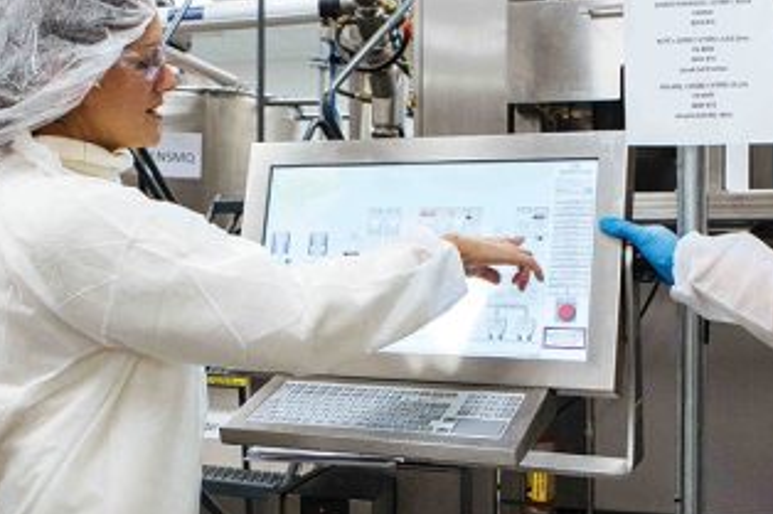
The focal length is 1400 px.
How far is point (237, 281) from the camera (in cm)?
167.0
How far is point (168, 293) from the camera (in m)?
1.663
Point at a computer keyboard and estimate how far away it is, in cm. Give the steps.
Pixel: (390, 409)
Edges: (262, 404), (515, 414)
Size in pixels = √((515 − 262)² + (414 − 404)²) = 253 px
Physical size ≈ 33.3 cm
Distance from the camera = focal length × physical size ÷ size in pixels = 1400 × 33.3 ÷ 253 = 184.3 cm
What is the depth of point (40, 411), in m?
1.767
